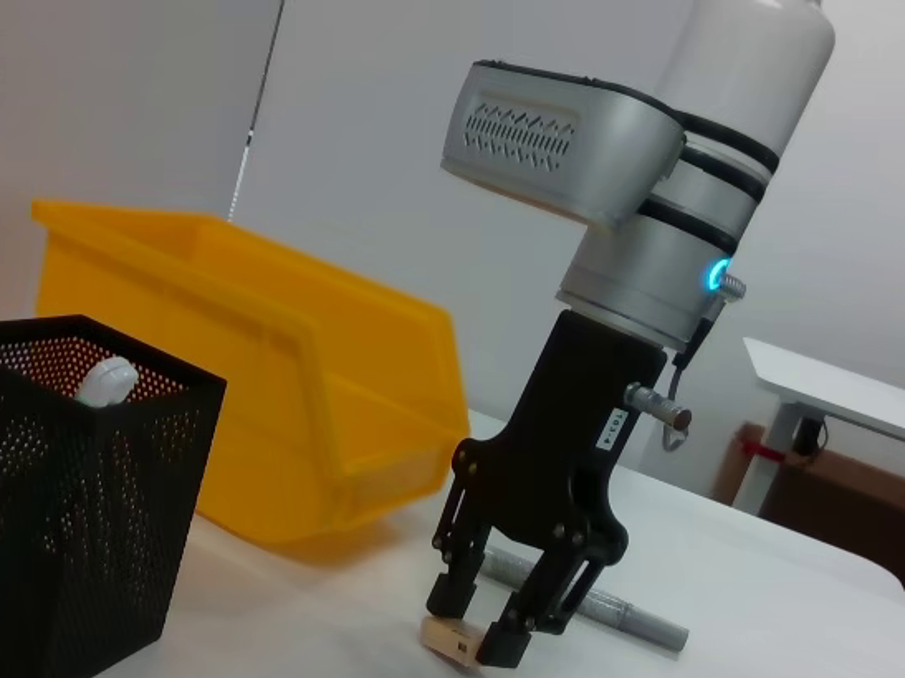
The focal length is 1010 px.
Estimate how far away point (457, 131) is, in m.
0.370
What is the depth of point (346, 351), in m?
0.594
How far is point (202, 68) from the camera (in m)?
0.772
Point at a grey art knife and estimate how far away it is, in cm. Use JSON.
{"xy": [624, 617], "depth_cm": 52.3}
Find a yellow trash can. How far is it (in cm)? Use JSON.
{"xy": [262, 415], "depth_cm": 47.4}
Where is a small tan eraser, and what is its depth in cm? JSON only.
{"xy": [445, 635], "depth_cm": 44.4}
